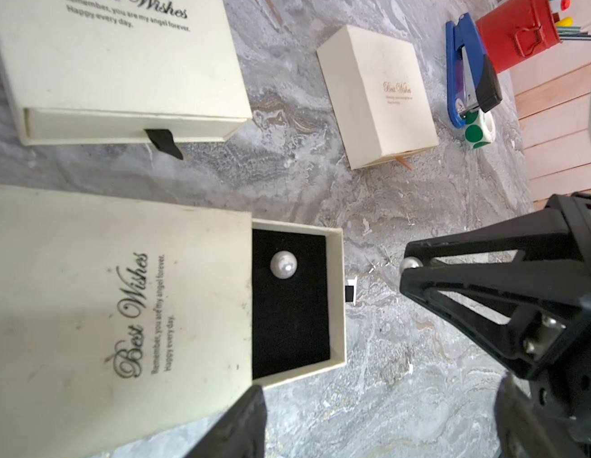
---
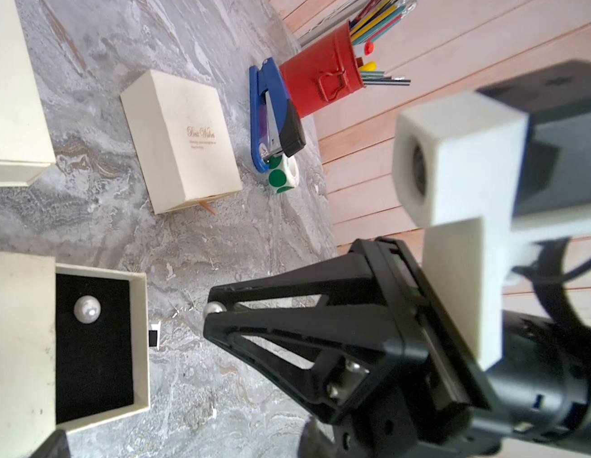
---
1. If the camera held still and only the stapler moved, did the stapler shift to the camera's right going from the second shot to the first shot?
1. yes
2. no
1
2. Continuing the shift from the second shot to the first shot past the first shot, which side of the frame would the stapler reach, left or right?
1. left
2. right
2
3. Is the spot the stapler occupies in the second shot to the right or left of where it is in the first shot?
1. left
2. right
1
